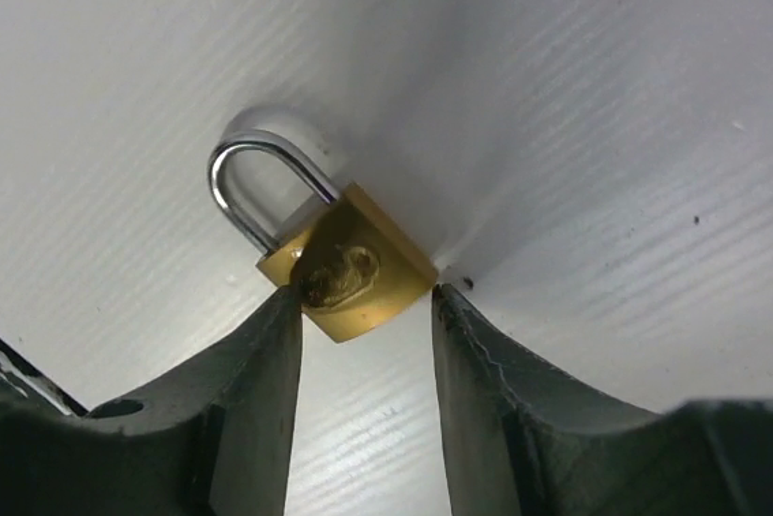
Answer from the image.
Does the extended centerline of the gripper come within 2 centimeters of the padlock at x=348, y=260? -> yes
